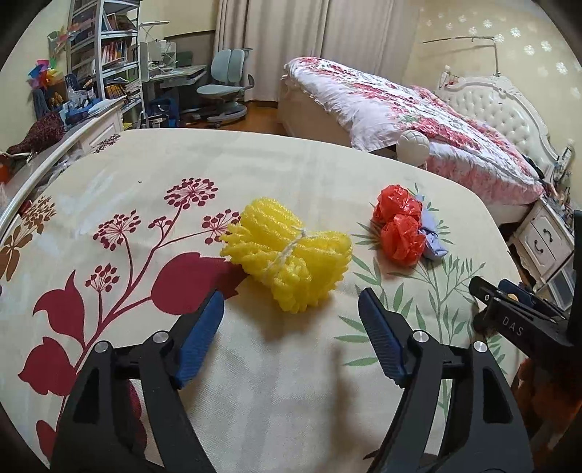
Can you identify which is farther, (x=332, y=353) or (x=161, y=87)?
(x=161, y=87)

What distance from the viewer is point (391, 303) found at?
0.485 ft

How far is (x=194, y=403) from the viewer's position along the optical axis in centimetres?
8.9

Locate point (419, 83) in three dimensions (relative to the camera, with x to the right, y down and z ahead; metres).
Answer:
(1.792, -2.136, 2.249)

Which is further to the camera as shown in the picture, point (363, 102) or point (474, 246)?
point (363, 102)

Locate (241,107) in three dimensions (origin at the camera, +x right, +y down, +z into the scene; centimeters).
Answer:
(-53.2, -134.5, 204.9)

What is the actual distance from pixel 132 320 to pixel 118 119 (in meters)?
1.238

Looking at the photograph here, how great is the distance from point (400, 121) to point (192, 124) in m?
2.002

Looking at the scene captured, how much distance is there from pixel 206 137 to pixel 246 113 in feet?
7.299

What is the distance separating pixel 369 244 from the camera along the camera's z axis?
0.186 metres

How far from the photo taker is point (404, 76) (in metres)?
2.269

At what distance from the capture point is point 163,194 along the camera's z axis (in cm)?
20.2

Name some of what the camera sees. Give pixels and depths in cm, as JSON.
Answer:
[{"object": "flowered tablecloth", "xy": [146, 174], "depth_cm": 22.6}, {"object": "crumpled red plastic bag", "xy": [398, 225], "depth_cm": 15.4}, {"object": "lilac wad", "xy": [432, 240], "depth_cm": 17.5}]

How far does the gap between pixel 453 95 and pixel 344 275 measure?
2962 millimetres

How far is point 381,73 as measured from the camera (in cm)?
222.1

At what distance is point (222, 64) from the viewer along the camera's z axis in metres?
1.689

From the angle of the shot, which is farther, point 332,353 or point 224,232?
point 224,232

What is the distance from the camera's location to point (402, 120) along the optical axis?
527mm
